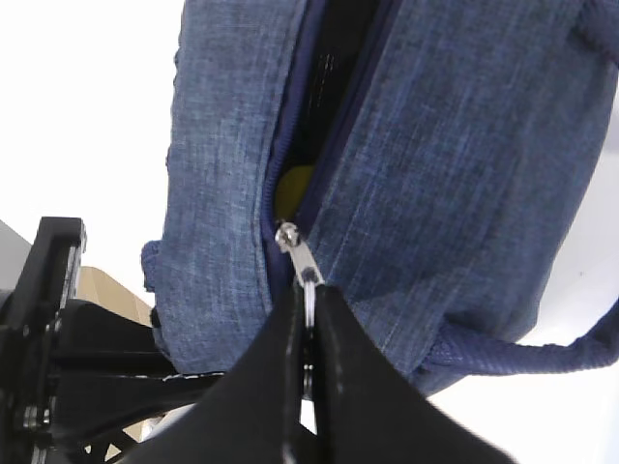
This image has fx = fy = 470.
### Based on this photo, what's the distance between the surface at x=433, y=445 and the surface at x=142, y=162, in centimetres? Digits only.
41.0

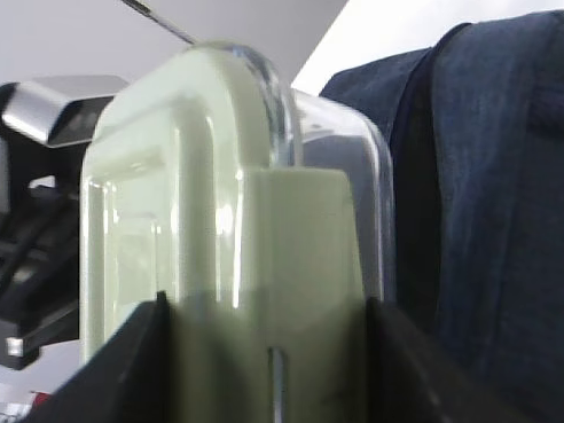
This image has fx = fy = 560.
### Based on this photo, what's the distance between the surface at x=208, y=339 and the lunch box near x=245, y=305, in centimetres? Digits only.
1.1

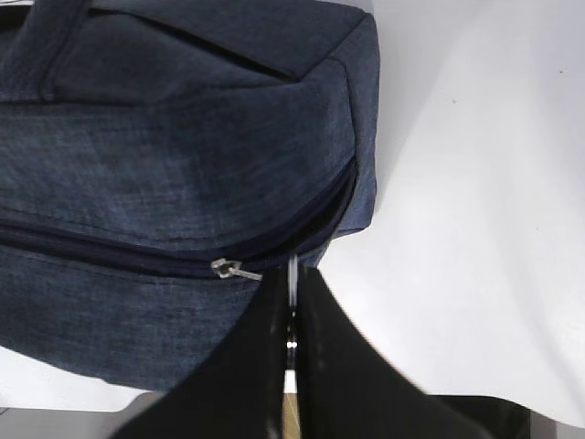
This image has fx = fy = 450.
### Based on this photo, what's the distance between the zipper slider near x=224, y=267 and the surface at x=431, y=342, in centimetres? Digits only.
24.0

